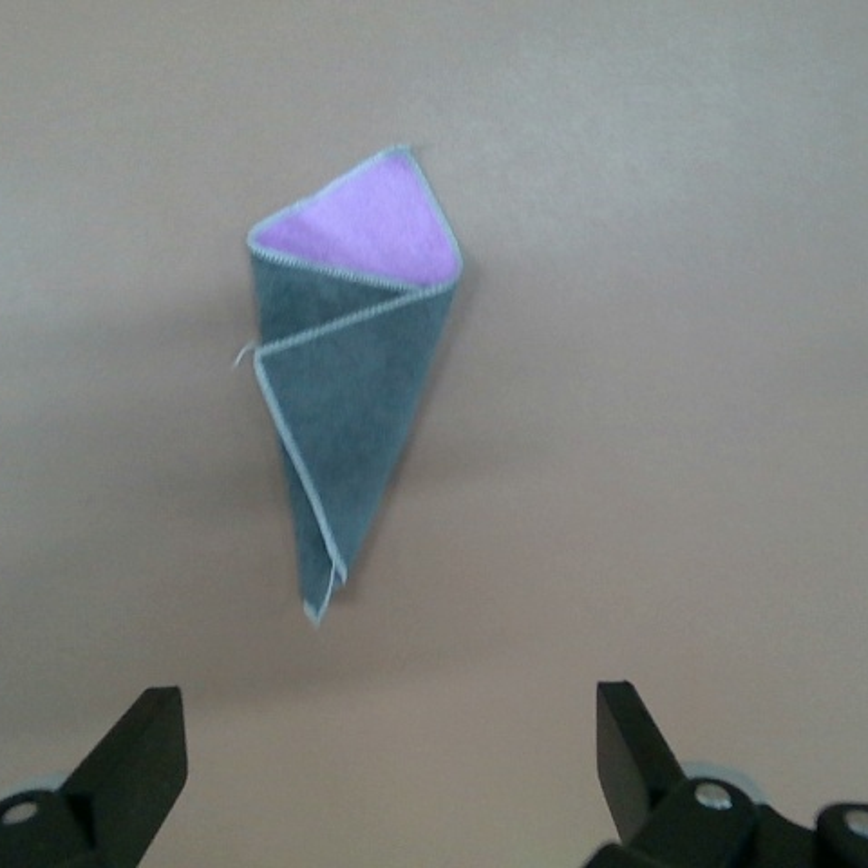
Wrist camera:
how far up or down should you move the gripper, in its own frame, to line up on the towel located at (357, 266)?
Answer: up by 13.3 centimeters
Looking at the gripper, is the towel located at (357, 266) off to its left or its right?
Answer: left
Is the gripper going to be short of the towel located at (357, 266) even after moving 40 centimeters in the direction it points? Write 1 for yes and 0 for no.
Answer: 0
